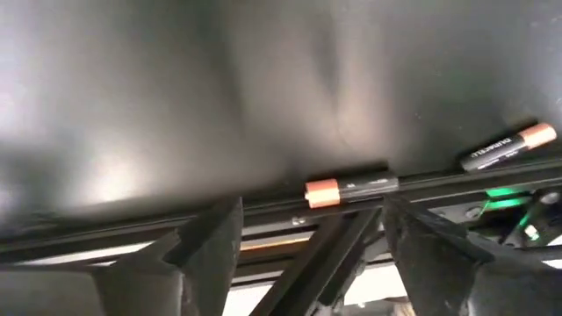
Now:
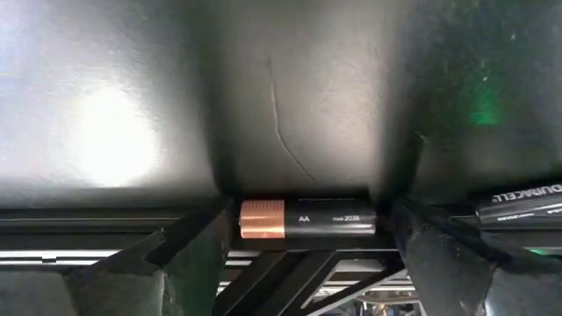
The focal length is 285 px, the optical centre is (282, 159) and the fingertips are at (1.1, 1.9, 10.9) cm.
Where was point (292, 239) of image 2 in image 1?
[345, 203]
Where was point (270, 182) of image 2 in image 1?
[325, 164]
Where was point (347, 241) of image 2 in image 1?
[381, 201]
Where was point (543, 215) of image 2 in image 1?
[505, 159]
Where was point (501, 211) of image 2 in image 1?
[479, 162]
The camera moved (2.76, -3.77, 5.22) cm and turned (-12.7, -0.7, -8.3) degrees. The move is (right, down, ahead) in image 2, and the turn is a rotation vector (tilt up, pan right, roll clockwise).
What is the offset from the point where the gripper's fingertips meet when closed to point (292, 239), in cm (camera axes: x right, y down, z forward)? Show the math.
Match in image 1: (345, 203)
Lens distortion: small
Corrected for the turn = (345, 203) rotated by (12.7, 0.7, 8.3) degrees = (345, 148)
Shift in y = 148 - 239 = -91 px
Pixels from centre = 148 - 159 = -11 px
Depth = (focal length · move down - pixels from centre · move ahead) / shift = (285 · (-3.77) - (-11) · 5.22) / (-91) = (-1074.45 - (-57.42)) / (-91) = -1017.03 / (-91) = 11.2 cm
Right of the camera = (x - centre x) · depth / focal length = (292 - 282) · 11.2 / 285 = 0.4 cm
Down from the camera = (y - centre y) · depth / focal length = (239 - 159) · 11.2 / 285 = 3.1 cm
From the fingertips = (right, down, depth) - fingertips = (0.4, 3.1, 11.2) - (1.1, 1.9, 10.9) = (-0.7, 1.2, 0.3) cm
Between the fingers? maybe
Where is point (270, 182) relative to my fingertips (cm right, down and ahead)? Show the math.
Match in image 1: (325, 164)
Lens distortion: small
Corrected for the turn = (325, 164) rotated by (12.7, 0.7, 8.3) degrees = (333, 107)
Shift in y = 107 - 182 = -75 px
Pixels from centre = 107 - 159 = -52 px
Depth = (focal length · move down - pixels from centre · move ahead) / shift = (285 · (-3.77) - (-52) · 5.22) / (-75) = (-1074.45 - (-271.44)) / (-75) = -803.01 / (-75) = 10.7 cm
Right of the camera = (x - centre x) · depth / focal length = (270 - 282) · 10.7 / 285 = -0.5 cm
Down from the camera = (y - centre y) · depth / focal length = (182 - 159) · 10.7 / 285 = 0.9 cm
From the fingertips = (right, down, depth) - fingertips = (-0.5, 0.9, 10.7) - (1.1, 1.9, 10.9) = (-1.6, -1.0, -0.2) cm
Between the fingers? maybe
